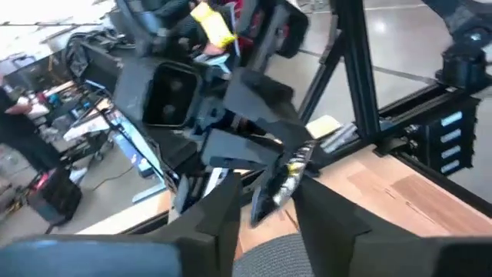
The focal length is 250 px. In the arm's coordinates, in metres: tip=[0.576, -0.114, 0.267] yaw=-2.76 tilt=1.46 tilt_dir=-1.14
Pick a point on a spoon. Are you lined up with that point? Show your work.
Spoon: pixel (286, 176)
Going straight down, the gripper lands at: (275, 194)
Gap right in the image ≈ 0.007 m
Gap up in the image ≈ 0.006 m
Image right, in the arm's axes = (cos(yaw), sin(yaw)) = (cos(-2.76), sin(-2.76)) = (-0.928, -0.372)
Image up, in the arm's axes = (-sin(yaw), cos(yaw)) = (0.372, -0.928)
Move = gap right · image right + gap up · image up = 0.007 · (-0.928, -0.372) + 0.006 · (0.372, -0.928) = (-0.004, -0.008) m
Goal = tip + move = (0.576, -0.114) + (-0.004, -0.008) = (0.572, -0.122) m
Distance to move = √((-0.004)² + (-0.008)²) = 0.009 m
Lined up (within 0.02 m)? 0.009 < 0.02, so yes
